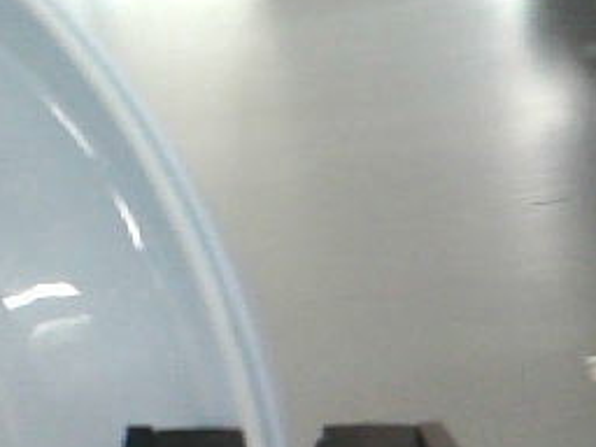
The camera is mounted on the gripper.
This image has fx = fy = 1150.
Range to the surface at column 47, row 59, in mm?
Approx. 144 millimeters
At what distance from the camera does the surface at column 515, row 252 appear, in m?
Approx. 2.174 meters
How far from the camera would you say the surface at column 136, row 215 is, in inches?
Approx. 5.7 inches
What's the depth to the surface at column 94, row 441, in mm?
Approx. 153 millimeters
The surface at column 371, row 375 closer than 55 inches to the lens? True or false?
False
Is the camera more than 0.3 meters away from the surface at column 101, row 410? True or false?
False
